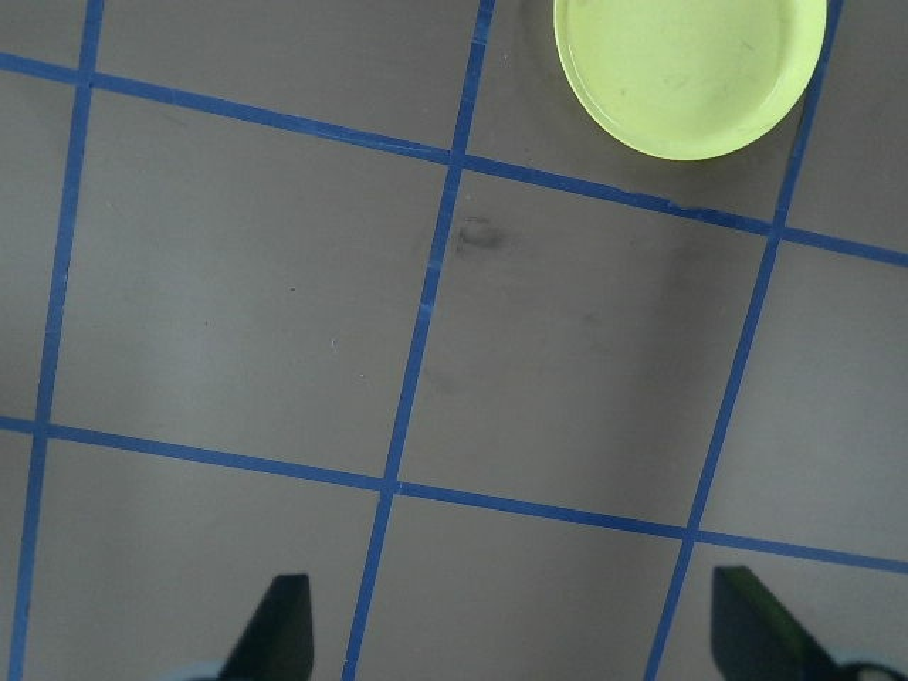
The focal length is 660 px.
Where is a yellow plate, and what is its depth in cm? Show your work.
Pixel: (685, 78)
Edge pixels: (569, 80), (807, 80)
Apparent span = 807 − 569 = 238 px
Actual span ≈ 16.3 cm
Depth = focal length × actual span / apparent span = 660 × 16.3 / 238 = 45.2 cm
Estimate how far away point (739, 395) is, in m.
0.49
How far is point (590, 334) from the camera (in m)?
0.48
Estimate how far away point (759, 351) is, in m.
0.49
